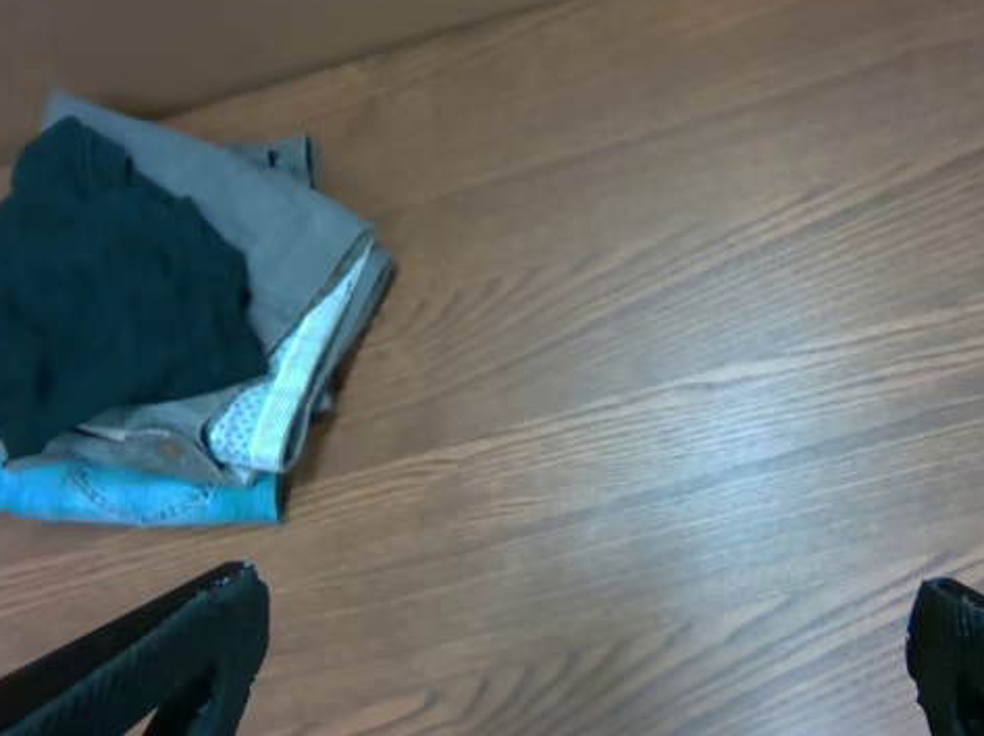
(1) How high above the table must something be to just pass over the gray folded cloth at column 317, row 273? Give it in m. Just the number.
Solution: 0.102
